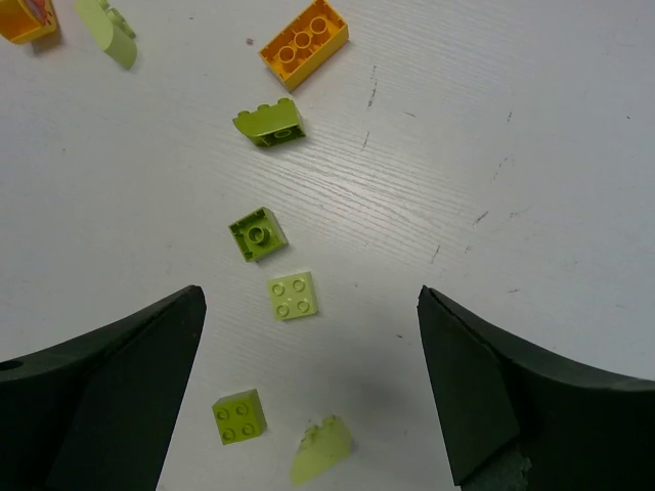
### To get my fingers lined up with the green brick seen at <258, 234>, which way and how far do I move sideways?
I'd say 48 millimetres to the left.

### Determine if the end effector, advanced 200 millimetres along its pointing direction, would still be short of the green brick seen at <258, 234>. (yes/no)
no

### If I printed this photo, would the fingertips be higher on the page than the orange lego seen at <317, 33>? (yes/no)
No.

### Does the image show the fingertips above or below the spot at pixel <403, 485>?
In the image, the fingertips are above the spot at pixel <403, 485>.

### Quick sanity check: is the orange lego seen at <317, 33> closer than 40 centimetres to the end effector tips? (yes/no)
yes

